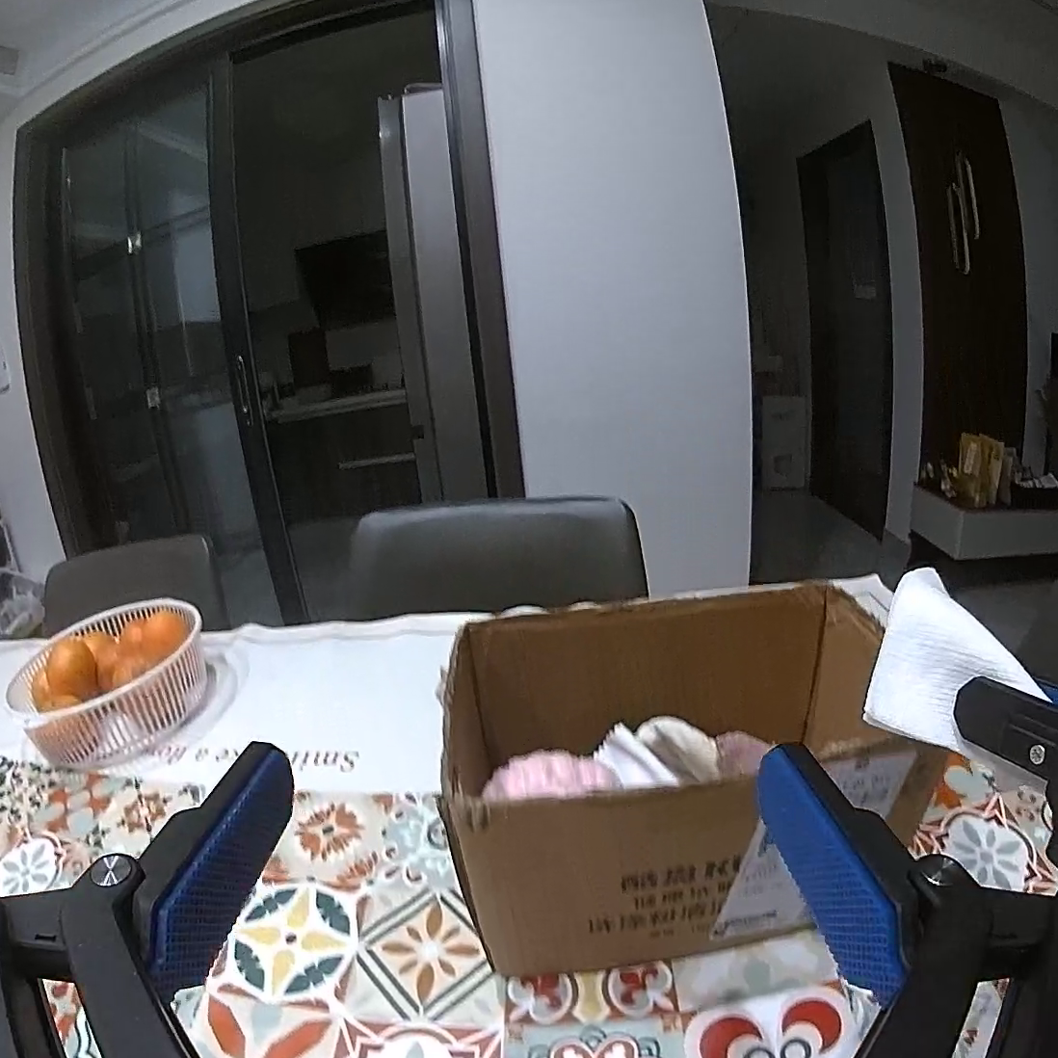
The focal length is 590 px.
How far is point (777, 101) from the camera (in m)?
2.280
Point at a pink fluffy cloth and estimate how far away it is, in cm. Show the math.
Location: (550, 772)
Opposite edges: (490, 778), (610, 769)
Span in the image = √((610 − 490)² + (778 − 769)²) = 120 px
True span ≈ 6.1 cm
Depth = focal length × true span / span in the image = 590 × 6.1 / 120 = 30.0 cm
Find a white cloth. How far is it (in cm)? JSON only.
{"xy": [936, 647], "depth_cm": 14.8}
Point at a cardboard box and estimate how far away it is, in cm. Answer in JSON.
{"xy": [593, 881], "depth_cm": 22.8}
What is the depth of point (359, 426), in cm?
329.3
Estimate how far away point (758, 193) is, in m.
2.893
